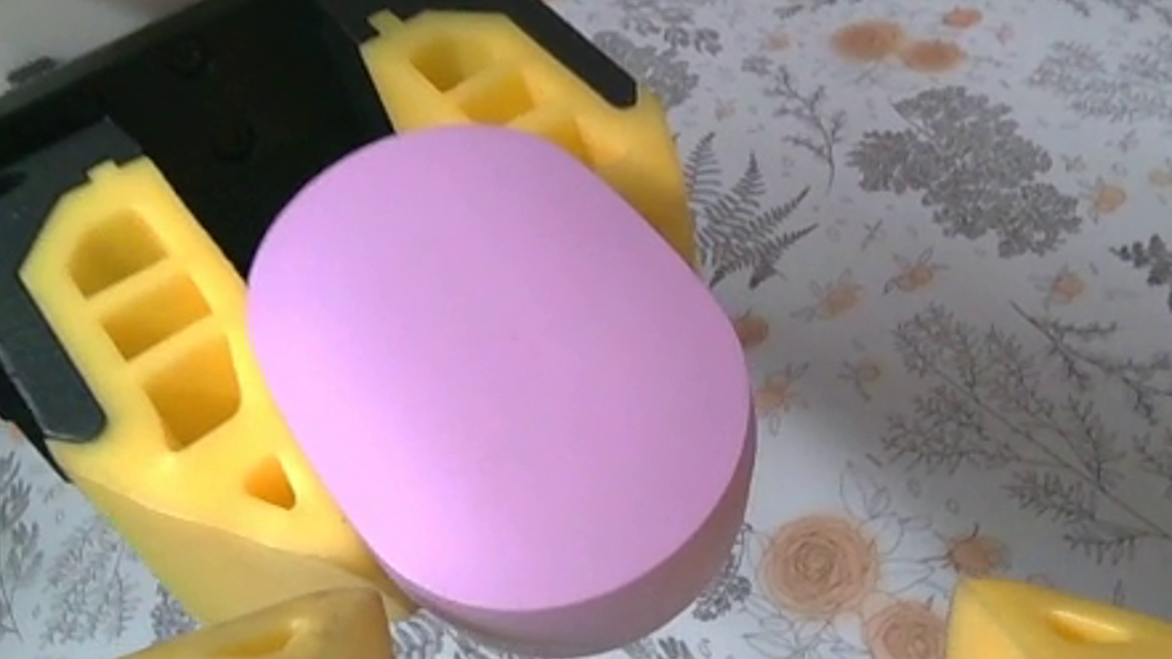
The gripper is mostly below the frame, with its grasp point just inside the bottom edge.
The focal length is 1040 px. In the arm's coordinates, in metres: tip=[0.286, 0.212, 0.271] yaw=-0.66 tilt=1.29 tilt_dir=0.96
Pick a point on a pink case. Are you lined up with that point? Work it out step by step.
Pink case: pixel (508, 378)
Where the gripper would land if lowered straight down: (669, 633)
Offset right in the image: about -0.011 m
Offset up in the image: about 0.016 m
Image right, in the arm's axes = (cos(yaw), sin(yaw)) = (cos(-0.66), sin(-0.66)) = (0.790, -0.613)
Image up, in the arm's axes = (-sin(yaw), cos(yaw)) = (0.613, 0.790)
Move = offset right * image right + offset up * image up = -0.011 * (0.790, -0.613) + 0.016 * (0.613, 0.790) = (0.001, 0.019) m
Goal = tip + move = (0.286, 0.212) + (0.001, 0.019) = (0.287, 0.231) m
Length of the move = sqrt(0.001^2 + 0.019^2) = 0.019 m
Lined up (within 0.02 m)? 0.019 < 0.02, so yes
